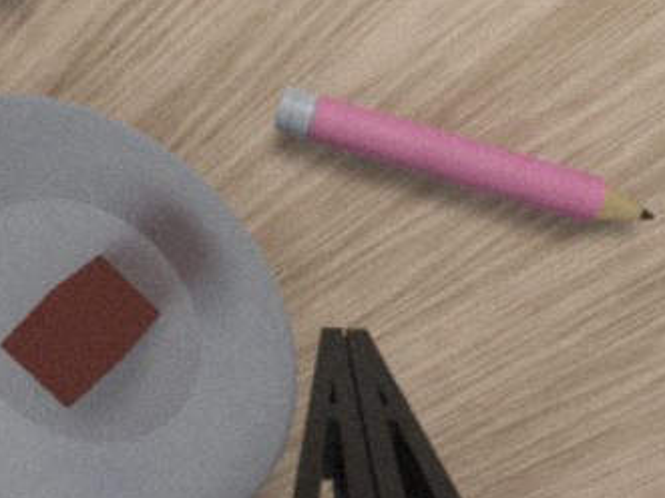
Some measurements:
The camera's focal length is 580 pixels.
Question: i need the depth for the cube @ (81, 330)
[A] 21 cm
[B] 11 cm
[C] 39 cm
[D] 6 cm
Answer: [A] 21 cm

Question: Identify whichever of the spot at pixel (509, 282) and the spot at pixel (153, 438) lies farther from the camera.
[A] the spot at pixel (153, 438)
[B] the spot at pixel (509, 282)
Answer: [A] the spot at pixel (153, 438)

Question: I need the actual distance from the cube @ (81, 330) to the marker @ (453, 157), not the on-screen one.
[A] 32 cm
[B] 70 cm
[C] 15 cm
[D] 152 cm
Answer: [C] 15 cm

Question: Is the spot at pixel (219, 458) or is the spot at pixel (599, 239) the farther one from the camera?
[A] the spot at pixel (219, 458)
[B] the spot at pixel (599, 239)
Answer: [A] the spot at pixel (219, 458)

Question: Give me the depth of the marker @ (453, 157).
[A] 28 cm
[B] 20 cm
[C] 14 cm
[D] 10 cm
Answer: [B] 20 cm

Question: Give me the depth of the spot at pixel (611, 254).
[A] 3 cm
[B] 22 cm
[C] 11 cm
[D] 6 cm
Answer: [B] 22 cm

